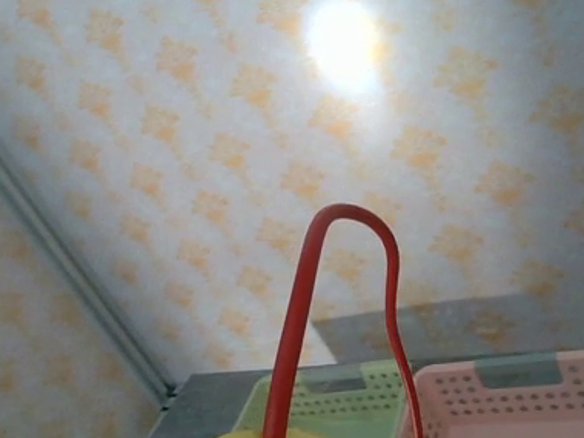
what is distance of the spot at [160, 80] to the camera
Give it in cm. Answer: The spot at [160, 80] has a depth from the camera of 69.9 cm.
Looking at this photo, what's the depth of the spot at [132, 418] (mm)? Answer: Looking through the camera, the spot at [132, 418] is about 978 mm away.
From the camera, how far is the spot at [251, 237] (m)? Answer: The camera sees the spot at [251, 237] at a depth of 0.782 m.
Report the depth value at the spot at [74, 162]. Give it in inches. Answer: The spot at [74, 162] has a depth from the camera of 32.5 in.
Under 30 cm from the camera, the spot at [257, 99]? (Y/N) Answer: N
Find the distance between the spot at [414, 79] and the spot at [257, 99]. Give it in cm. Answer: The spot at [414, 79] and the spot at [257, 99] sit about 17.4 cm from each other.
